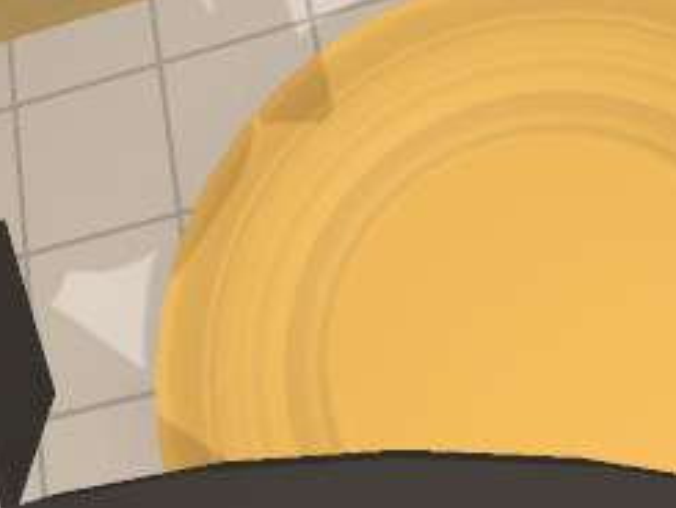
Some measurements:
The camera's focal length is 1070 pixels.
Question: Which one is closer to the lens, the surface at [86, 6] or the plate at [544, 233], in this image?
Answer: The plate at [544, 233].

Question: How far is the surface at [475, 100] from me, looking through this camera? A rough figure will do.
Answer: 300 millimeters.

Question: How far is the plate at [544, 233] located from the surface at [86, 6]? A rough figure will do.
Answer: 1097 millimeters.

